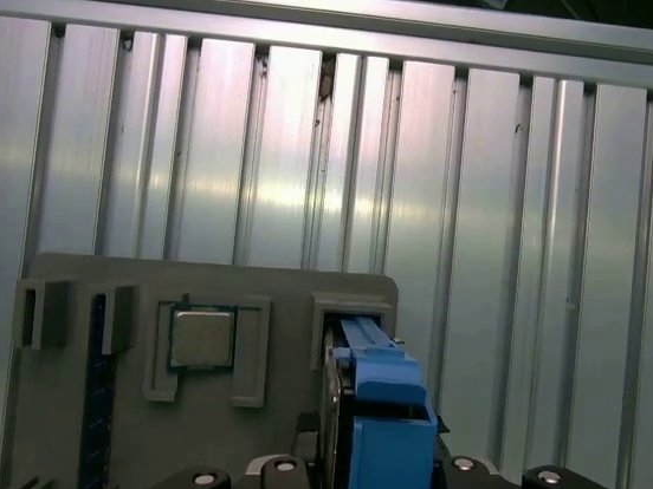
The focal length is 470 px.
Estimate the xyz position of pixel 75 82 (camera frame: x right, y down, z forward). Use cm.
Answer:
(-14.7, -9.6, 27.7)

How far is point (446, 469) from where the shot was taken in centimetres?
11.0

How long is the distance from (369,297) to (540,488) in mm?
164

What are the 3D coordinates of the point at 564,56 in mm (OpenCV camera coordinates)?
(145, -115, 281)

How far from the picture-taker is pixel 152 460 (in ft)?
0.848

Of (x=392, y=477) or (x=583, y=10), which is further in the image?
(x=583, y=10)

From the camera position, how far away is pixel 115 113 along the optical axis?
0.280 m

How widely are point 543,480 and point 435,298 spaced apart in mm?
172

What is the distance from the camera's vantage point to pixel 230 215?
0.275 meters

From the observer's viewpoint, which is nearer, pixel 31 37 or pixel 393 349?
pixel 393 349

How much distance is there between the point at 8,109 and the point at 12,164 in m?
0.033

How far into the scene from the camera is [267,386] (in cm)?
26.0

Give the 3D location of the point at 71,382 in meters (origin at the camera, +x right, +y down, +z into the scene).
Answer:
(-0.141, 0.076, 0.259)

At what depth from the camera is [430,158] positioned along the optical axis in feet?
0.916

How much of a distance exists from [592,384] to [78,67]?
1.175 ft

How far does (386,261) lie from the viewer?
275mm

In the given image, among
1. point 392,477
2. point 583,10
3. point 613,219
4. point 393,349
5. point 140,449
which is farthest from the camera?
point 583,10

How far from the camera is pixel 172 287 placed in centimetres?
26.2

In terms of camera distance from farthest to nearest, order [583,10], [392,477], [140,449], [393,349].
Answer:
[583,10] → [140,449] → [393,349] → [392,477]

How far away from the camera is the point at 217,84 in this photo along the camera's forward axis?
0.279m

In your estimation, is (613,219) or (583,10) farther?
(583,10)

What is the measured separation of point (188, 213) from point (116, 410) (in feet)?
0.385

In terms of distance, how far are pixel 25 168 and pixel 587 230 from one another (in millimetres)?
335
